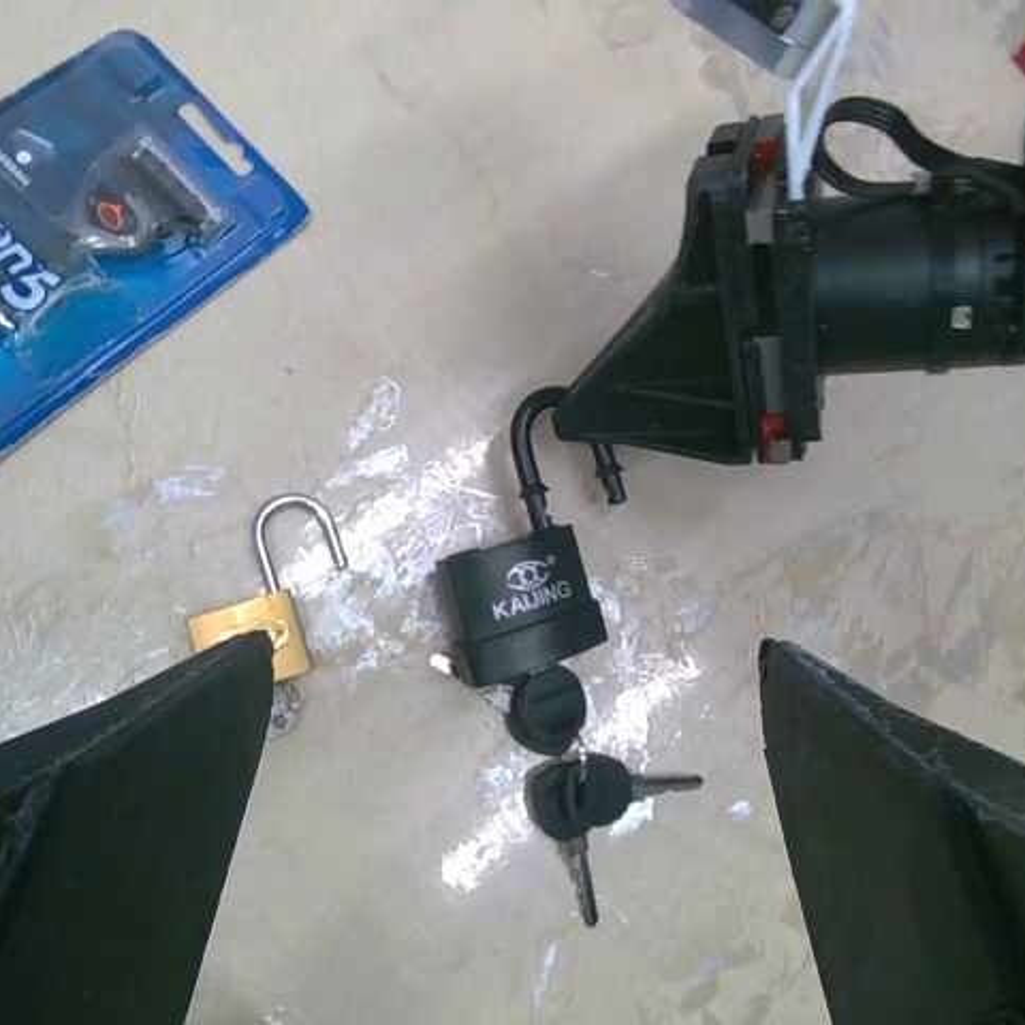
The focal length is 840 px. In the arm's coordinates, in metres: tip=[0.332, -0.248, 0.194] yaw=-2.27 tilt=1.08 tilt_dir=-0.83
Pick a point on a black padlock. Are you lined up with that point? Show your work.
Black padlock: pixel (517, 596)
Spot straight below the gripper: (416, 682)
Gap right in the picture ~ 0.032 m
Gap up in the picture ~ 0.030 m
Picture right, in the arm's axes = (cos(yaw), sin(yaw)) = (cos(-2.27), sin(-2.27)) = (-0.644, -0.765)
Picture up, in the arm's axes = (-sin(yaw), cos(yaw)) = (0.765, -0.644)
Move = gap right * picture right + gap up * picture up = 0.032 * (-0.644, -0.765) + 0.030 * (0.765, -0.644) = (0.002, -0.044) m
Target = tip + move = (0.332, -0.248) + (0.002, -0.044) = (0.334, -0.292) m
Distance to move = sqrt(0.002**2 + (-0.044)**2) = 0.044 m
Lined up (within 0.02 m)? 0.044 >= 0.02, so no
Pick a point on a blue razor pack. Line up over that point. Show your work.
Blue razor pack: pixel (43, 233)
Spot straight below the gripper: (416, 682)
Gap right in the picture ~ -0.137 m
Gap up in the picture ~ 0.147 m
Picture right, in the arm's axes = (cos(yaw), sin(yaw)) = (cos(-2.27), sin(-2.27)) = (-0.644, -0.765)
Picture up, in the arm's axes = (-sin(yaw), cos(yaw)) = (0.765, -0.644)
Move = gap right * picture right + gap up * picture up = -0.137 * (-0.644, -0.765) + 0.147 * (0.765, -0.644) = (0.201, 0.010) m
Target = tip + move = (0.332, -0.248) + (0.201, 0.010) = (0.533, -0.238) m
Distance to move = sqrt(0.201**2 + 0.010**2) = 0.201 m
Already lined up (within 0.02 m)? 0.201 >= 0.02, so no
